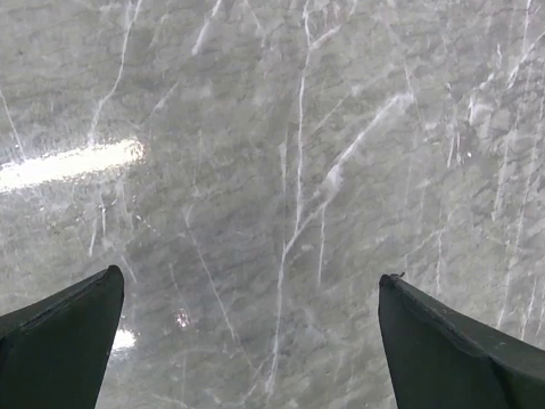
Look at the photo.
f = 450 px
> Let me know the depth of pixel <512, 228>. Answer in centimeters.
Roughly 38.0 cm from the viewpoint.
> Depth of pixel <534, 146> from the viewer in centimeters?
About 38.5 cm from the camera.
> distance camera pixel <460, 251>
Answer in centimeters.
Maybe 36.6 cm.
